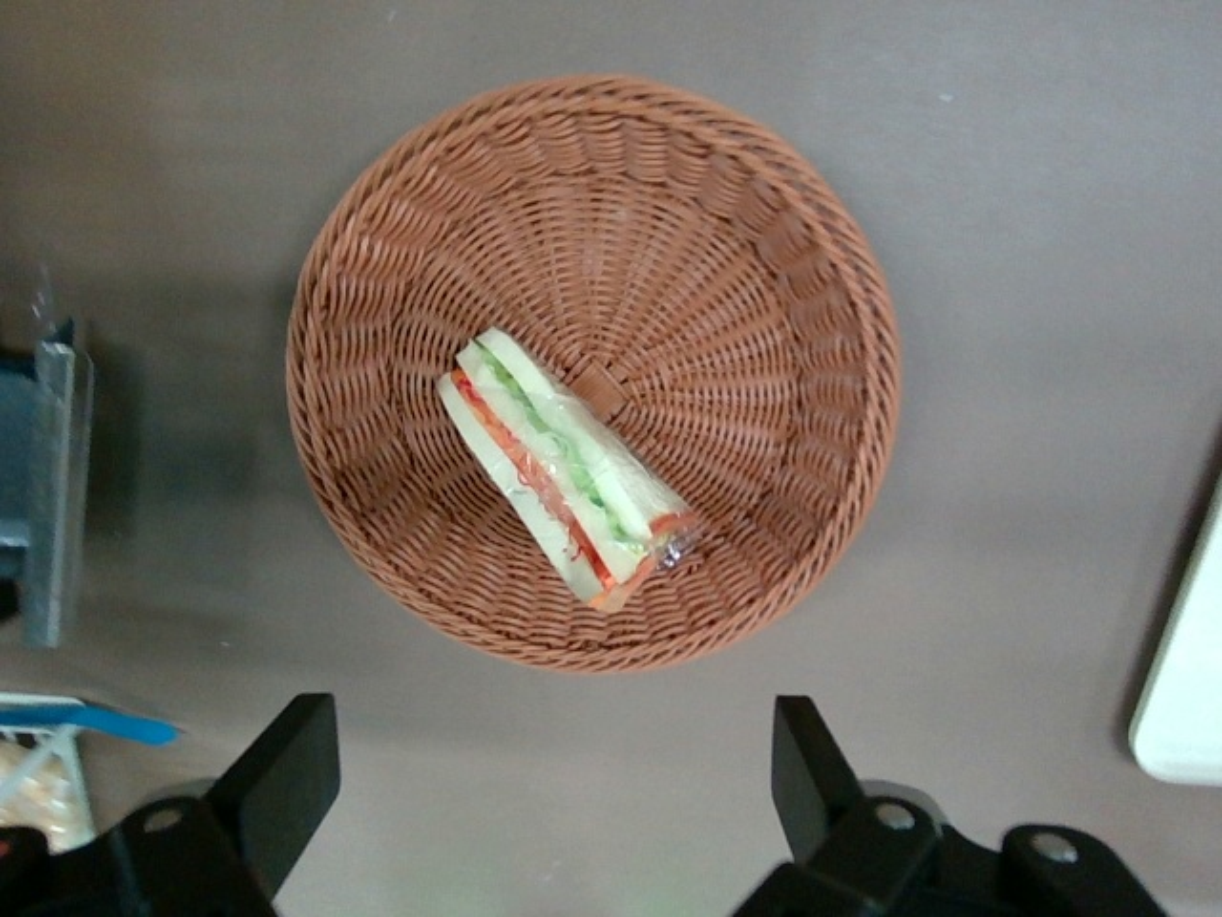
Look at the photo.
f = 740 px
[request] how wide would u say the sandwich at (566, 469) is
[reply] Around 5.6 centimetres, I'd say.
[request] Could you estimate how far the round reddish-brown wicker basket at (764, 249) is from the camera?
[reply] 36.1 centimetres, roughly.
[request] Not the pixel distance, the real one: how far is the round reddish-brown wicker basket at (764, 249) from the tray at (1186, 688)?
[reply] Just about 38.2 centimetres.
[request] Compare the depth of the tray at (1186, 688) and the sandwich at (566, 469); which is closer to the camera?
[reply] The sandwich, by the look of it.
